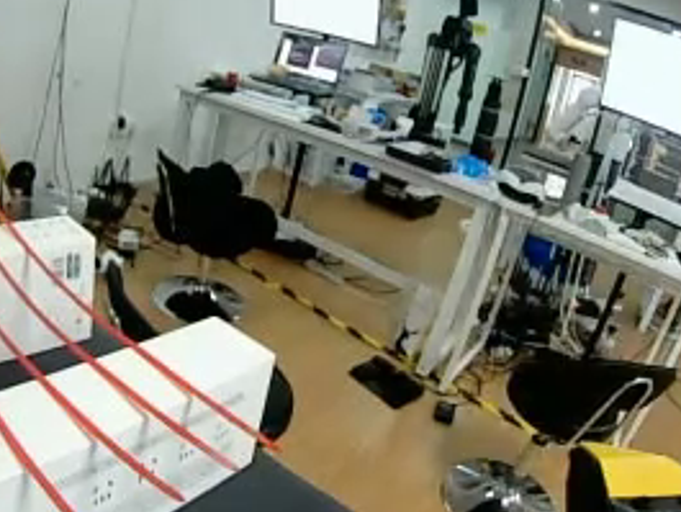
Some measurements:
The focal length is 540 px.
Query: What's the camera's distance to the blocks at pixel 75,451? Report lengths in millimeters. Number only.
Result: 238
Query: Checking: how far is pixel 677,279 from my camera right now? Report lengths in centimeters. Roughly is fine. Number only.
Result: 141
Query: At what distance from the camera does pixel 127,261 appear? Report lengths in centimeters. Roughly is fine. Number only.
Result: 222
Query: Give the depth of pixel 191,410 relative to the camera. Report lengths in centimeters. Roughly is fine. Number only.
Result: 31
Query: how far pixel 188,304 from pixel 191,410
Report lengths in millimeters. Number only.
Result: 1862
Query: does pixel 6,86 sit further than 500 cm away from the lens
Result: no
